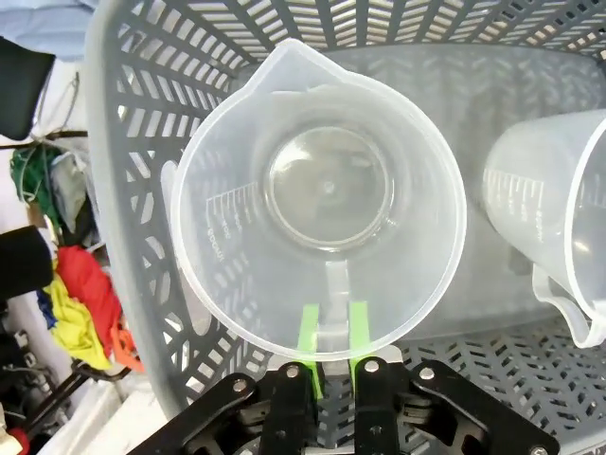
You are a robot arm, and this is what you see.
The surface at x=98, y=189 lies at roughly 11 centimeters from the camera.
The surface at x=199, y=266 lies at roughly 11 centimeters from the camera.
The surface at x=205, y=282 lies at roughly 11 centimeters from the camera.
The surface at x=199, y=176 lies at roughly 11 centimeters from the camera.
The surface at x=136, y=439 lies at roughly 112 centimeters from the camera.
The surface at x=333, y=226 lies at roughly 20 centimeters from the camera.
